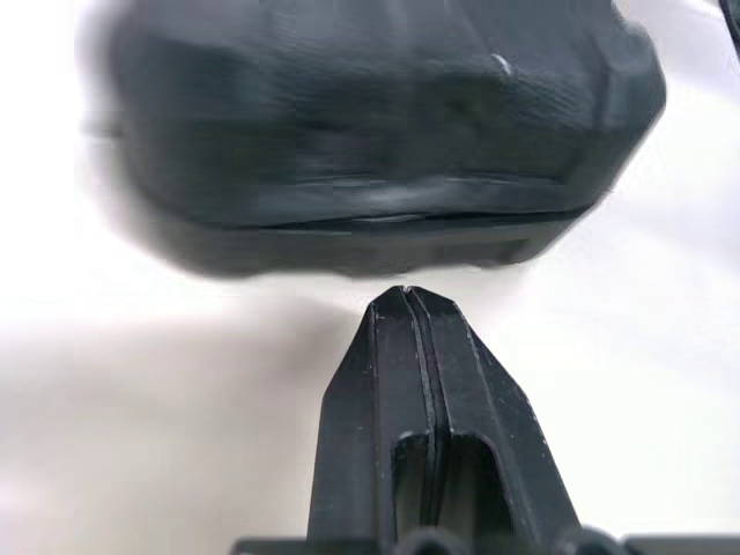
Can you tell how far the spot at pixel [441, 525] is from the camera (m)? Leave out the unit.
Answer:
0.064
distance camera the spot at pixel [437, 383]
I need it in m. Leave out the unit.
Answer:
0.064
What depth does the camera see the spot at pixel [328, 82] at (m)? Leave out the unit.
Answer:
0.081
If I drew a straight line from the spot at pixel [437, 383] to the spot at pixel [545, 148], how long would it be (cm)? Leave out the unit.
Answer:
6.7
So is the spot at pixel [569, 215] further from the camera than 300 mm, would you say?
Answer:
no
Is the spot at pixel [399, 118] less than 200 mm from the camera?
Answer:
yes
